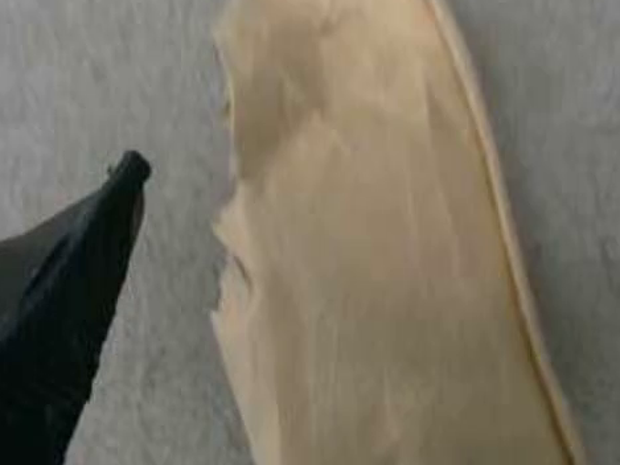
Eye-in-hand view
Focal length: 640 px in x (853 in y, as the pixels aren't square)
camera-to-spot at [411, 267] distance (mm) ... 148
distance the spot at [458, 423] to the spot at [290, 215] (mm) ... 52
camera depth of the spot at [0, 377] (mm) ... 85
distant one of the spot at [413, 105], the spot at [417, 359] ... spot at [413, 105]
